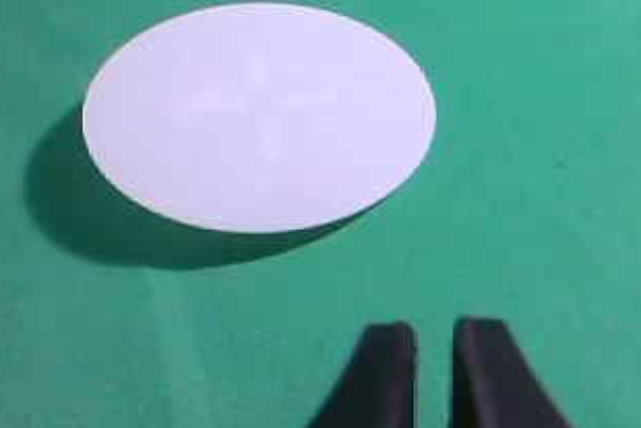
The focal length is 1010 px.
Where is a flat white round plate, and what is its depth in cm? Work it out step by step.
Pixel: (259, 116)
Opposite edges: (83, 117), (435, 117)
Size in the image = 435 − 83 = 352 px
Physical size ≈ 11.7 cm
Depth = focal length × physical size / size in the image = 1010 × 11.7 / 352 = 33.6 cm
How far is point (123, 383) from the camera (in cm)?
26.8
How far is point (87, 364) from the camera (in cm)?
27.3
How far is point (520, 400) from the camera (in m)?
0.096
